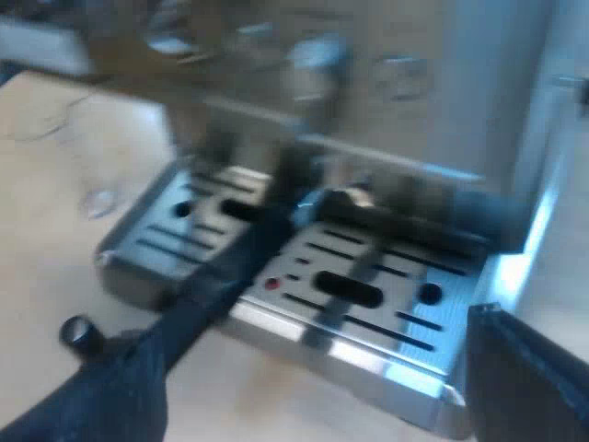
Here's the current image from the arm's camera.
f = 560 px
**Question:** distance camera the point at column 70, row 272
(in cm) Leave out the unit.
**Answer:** 53.1

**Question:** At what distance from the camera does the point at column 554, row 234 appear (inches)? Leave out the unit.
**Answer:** 18.7

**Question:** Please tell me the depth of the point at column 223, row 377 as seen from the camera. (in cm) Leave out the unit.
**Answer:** 44.1

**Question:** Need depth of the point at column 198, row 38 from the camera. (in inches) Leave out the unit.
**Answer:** 9.3

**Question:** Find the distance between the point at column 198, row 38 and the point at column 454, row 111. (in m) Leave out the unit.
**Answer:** 0.110

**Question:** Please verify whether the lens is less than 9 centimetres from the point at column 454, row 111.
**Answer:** No.

